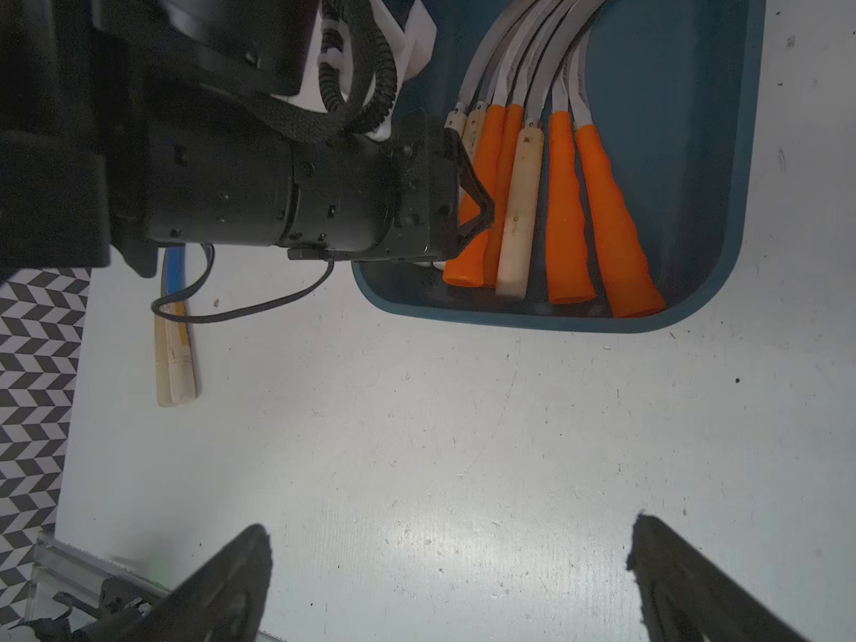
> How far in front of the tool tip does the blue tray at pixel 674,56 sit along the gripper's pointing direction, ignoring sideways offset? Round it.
0.25 meters forward.
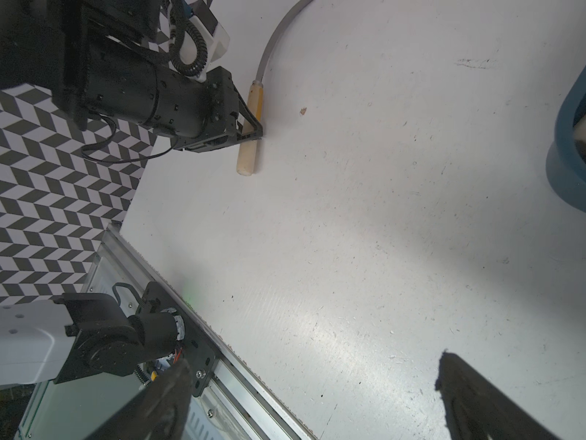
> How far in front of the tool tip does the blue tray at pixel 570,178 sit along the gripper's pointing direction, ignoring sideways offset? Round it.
0.10 meters forward.
